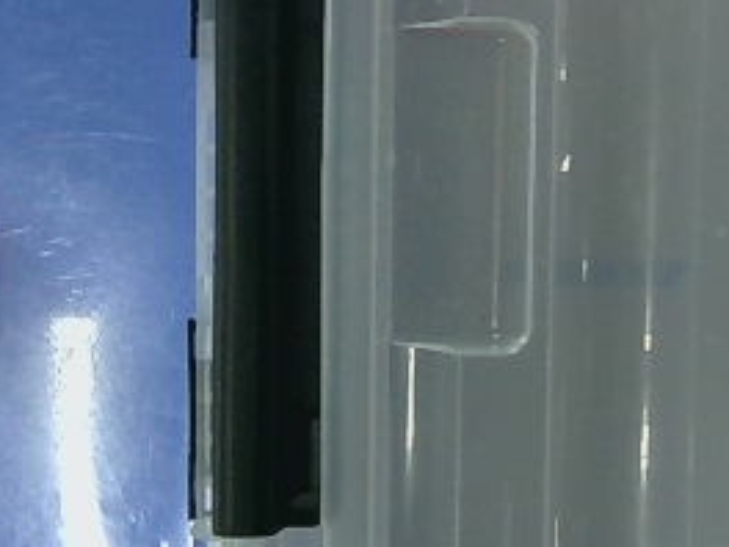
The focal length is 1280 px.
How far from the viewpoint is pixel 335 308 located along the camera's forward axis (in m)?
0.334

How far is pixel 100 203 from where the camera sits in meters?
0.501

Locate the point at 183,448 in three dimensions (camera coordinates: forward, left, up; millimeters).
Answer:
(504, 71, -69)

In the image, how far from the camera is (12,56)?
499 mm

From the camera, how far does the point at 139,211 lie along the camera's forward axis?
1.642 feet

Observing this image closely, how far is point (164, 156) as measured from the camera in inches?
19.67

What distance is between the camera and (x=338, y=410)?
33.6cm

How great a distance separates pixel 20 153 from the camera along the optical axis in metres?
0.501

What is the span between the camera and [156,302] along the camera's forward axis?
1.647ft

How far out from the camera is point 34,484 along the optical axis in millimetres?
506

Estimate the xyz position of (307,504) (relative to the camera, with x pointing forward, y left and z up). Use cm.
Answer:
(33.7, 1.5, -6.1)

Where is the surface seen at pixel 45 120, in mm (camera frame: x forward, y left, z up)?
(500, 124, 59)
